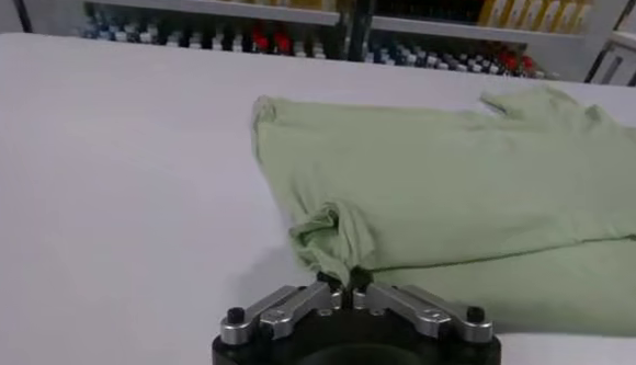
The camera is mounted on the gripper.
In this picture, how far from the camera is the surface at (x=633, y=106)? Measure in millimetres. Close to 613 mm.
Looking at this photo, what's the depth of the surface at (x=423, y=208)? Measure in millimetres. Looks like 310 mm.
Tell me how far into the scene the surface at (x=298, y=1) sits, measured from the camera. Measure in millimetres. Maybe 1193 mm.
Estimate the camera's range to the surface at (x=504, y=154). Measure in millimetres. It's 402 mm away.
